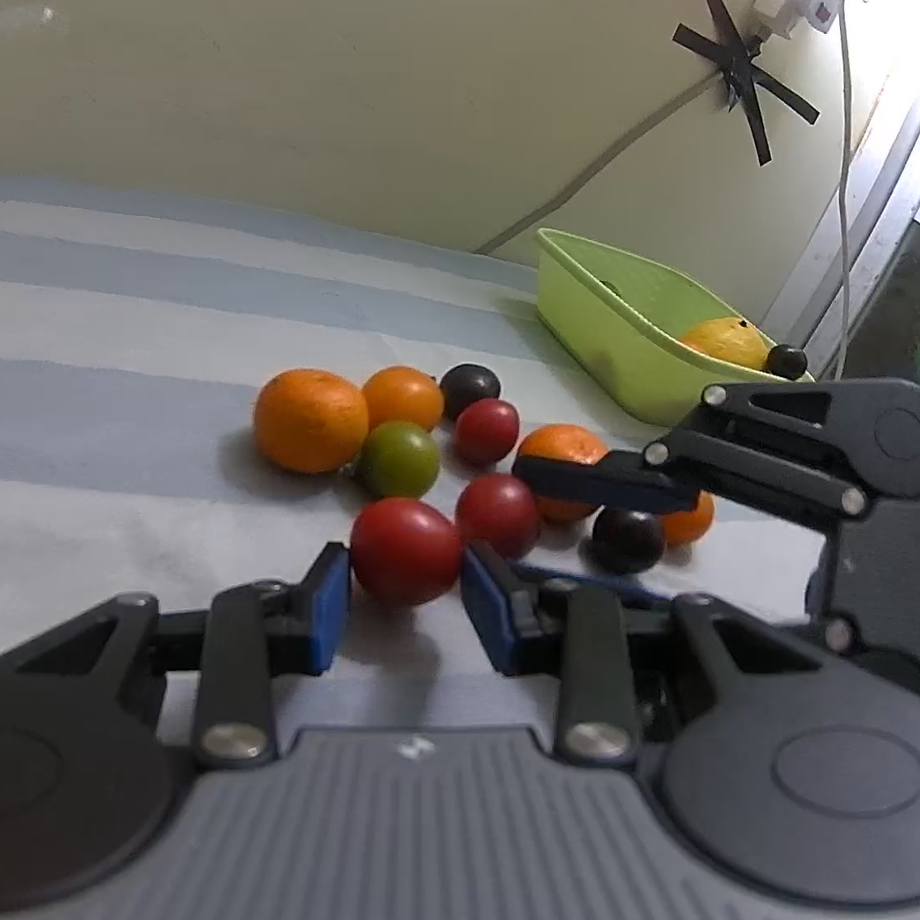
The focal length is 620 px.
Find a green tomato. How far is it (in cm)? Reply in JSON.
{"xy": [398, 459], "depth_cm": 19.4}
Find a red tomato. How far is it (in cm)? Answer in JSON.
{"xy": [405, 549], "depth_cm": 14.7}
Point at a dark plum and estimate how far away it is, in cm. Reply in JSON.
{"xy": [789, 361], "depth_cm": 31.5}
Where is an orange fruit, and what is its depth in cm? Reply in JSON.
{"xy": [727, 341], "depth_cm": 33.3}
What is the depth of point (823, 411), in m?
0.16
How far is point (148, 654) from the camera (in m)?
0.09
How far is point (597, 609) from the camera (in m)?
0.10
